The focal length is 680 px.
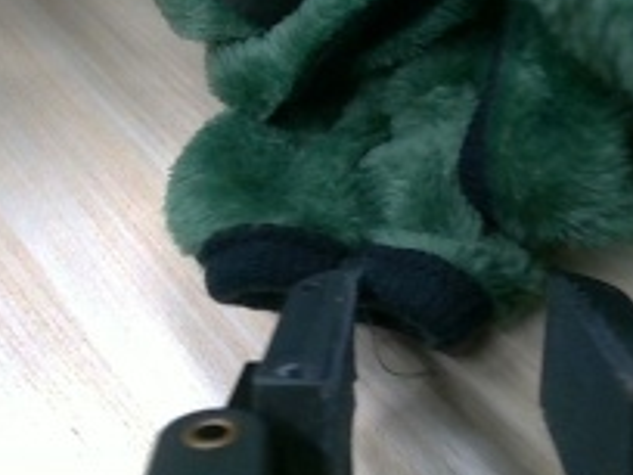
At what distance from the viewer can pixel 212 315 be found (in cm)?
13.3

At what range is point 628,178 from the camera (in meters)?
0.09

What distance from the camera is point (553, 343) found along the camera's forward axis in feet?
0.28

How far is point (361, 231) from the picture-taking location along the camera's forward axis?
4.34 inches

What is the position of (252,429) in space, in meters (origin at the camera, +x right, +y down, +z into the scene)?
(-0.006, 0.019, 0.067)

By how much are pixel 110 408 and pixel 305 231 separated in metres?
0.05

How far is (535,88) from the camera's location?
0.09 meters

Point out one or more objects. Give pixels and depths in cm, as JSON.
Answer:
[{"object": "black-trimmed hem", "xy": [262, 262], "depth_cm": 9.6}]

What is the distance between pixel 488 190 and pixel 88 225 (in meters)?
0.09

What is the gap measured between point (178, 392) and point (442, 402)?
0.05 meters

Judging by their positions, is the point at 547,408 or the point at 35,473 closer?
the point at 547,408

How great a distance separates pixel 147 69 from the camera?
17.9 centimetres

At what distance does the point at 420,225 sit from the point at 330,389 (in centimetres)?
4.5

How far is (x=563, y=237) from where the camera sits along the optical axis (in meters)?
0.09

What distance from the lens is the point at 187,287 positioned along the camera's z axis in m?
0.14

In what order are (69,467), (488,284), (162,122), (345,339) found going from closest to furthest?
(345,339)
(488,284)
(69,467)
(162,122)

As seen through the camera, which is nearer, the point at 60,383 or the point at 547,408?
the point at 547,408

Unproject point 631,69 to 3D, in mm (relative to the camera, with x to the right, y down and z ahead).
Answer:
(40, -21, 84)
